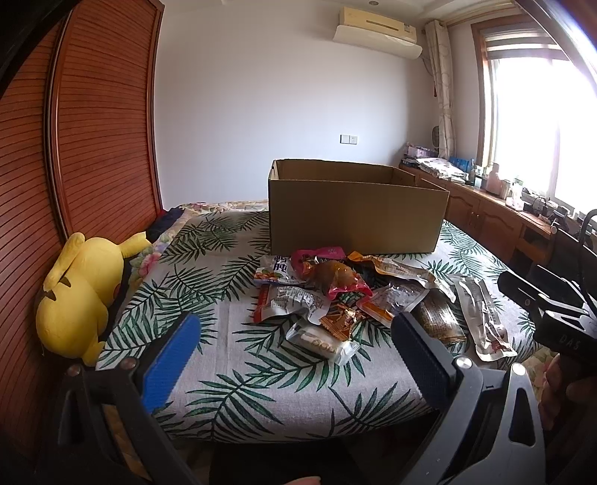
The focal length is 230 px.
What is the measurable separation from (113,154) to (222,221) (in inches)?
27.73

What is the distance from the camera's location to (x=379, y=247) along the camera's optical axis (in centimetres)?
36.5

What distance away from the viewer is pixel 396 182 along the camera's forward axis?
1.668 feet

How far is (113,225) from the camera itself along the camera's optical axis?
0.712m

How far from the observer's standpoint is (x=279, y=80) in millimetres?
1658

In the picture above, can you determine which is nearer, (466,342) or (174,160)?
(466,342)

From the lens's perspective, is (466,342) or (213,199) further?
(213,199)

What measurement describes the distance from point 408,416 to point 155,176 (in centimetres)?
138.9

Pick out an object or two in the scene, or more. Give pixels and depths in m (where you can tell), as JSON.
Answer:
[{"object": "leaf-print bed", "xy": [224, 336], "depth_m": 0.215}, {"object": "yellow plush toy", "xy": [78, 291]}, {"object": "open cardboard box", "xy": [355, 213], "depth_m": 0.329}, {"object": "wooden wardrobe", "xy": [75, 149]}]

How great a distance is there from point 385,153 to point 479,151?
981 mm

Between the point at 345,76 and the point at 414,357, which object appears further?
the point at 345,76

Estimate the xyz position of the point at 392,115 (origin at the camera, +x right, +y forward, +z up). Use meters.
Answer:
(0.962, 1.891, 1.337)

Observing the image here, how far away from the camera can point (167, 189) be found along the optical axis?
199.6cm

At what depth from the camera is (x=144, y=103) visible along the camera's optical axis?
81.2 centimetres

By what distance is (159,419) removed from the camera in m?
0.123

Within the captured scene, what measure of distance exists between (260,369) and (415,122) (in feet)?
8.558

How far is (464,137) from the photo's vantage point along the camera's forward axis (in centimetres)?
150.1

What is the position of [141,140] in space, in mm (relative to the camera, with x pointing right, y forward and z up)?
(-787, 867, 543)
